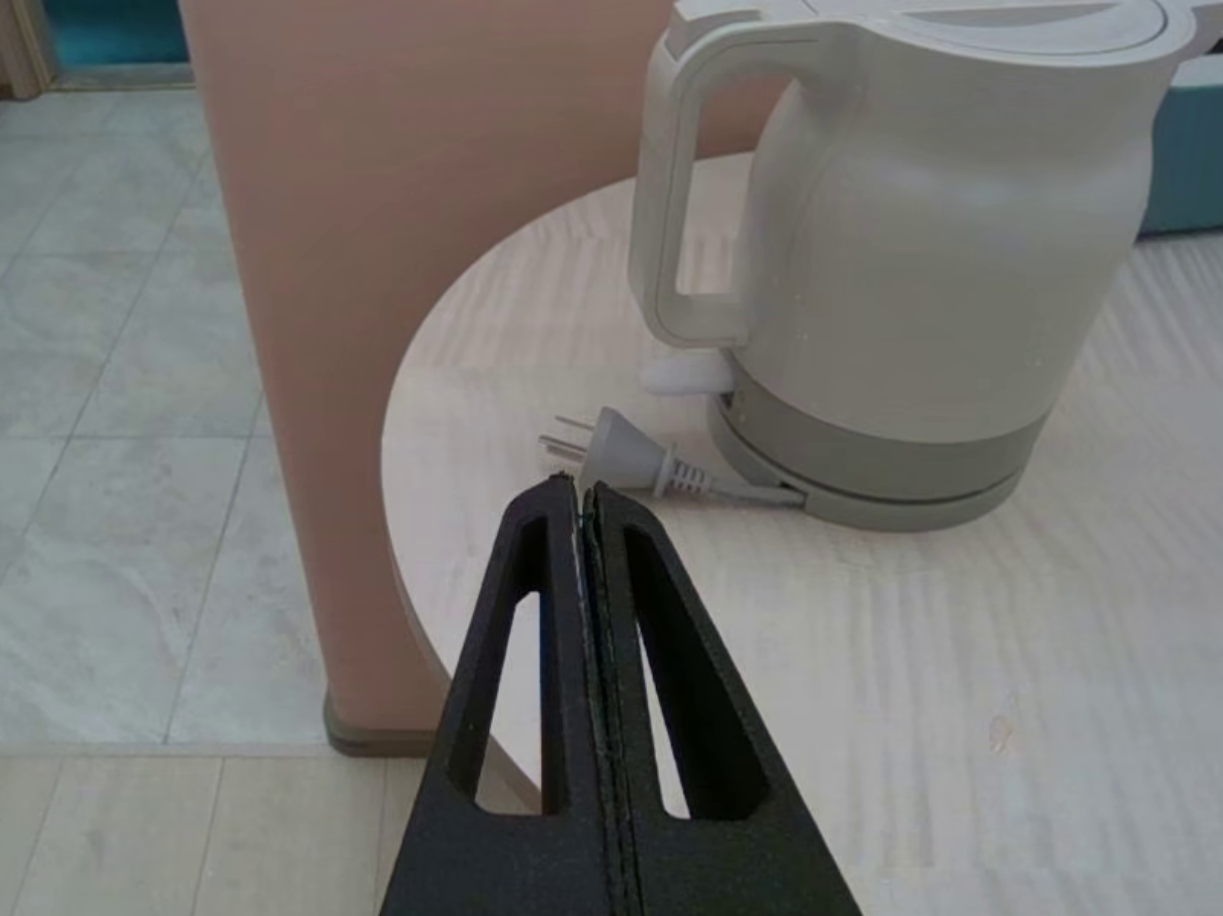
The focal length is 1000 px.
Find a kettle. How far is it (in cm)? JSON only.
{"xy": [917, 259], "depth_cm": 34.3}
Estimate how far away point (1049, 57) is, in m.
0.304
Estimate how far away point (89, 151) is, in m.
2.352
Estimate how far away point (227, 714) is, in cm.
126.0
